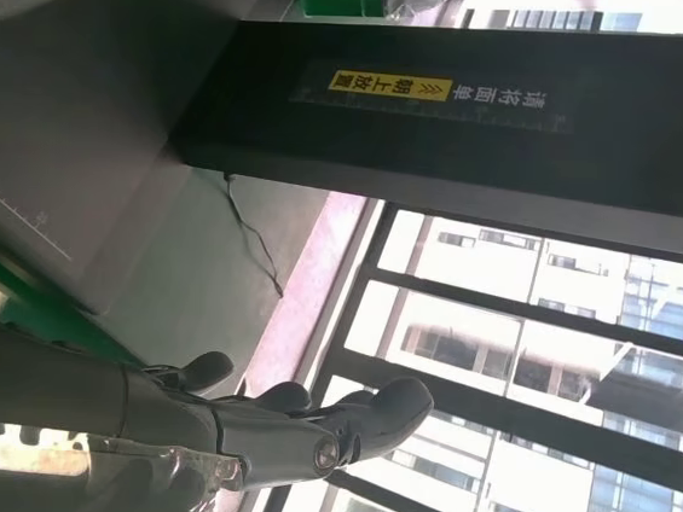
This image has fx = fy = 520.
How far do you reckon the surface at (155, 169) is from the surface at (528, 129)?
Straight-line distance, the surface at (155, 169) to the surface at (528, 129): 274 millimetres.

How far do you reckon the surface at (41, 82) is from the surface at (643, 191)?
Straight-line distance, the surface at (41, 82) to the surface at (643, 191): 355 millimetres.

How far do you reckon the surface at (23, 68) is from the surface at (470, 109)?
Straight-line distance, the surface at (23, 68) to the surface at (470, 109): 281 millimetres.

The surface at (155, 169) — depth?
The depth of the surface at (155, 169) is 404 millimetres.

Let me know the depth of the surface at (470, 109).
The surface at (470, 109) sits 363 millimetres from the camera.

How far away from the viewer does the surface at (312, 205) sit?
The camera sees the surface at (312, 205) at a depth of 774 millimetres.

